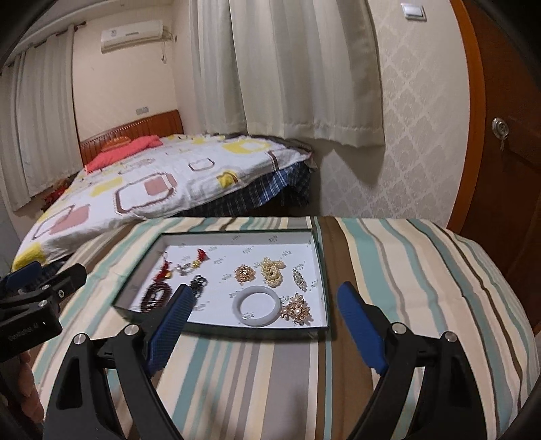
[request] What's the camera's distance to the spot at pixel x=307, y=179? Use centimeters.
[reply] roughly 105.9 centimeters
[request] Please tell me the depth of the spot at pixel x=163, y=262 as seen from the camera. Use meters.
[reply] roughly 0.394 meters
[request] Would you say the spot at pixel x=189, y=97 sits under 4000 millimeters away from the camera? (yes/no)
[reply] yes
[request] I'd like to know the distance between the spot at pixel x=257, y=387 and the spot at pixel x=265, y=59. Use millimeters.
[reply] roughly 1189 millimeters
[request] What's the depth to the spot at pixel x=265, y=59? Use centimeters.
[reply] roughly 76.9 centimeters
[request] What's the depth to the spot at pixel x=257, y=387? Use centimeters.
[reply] roughly 19.2 centimeters
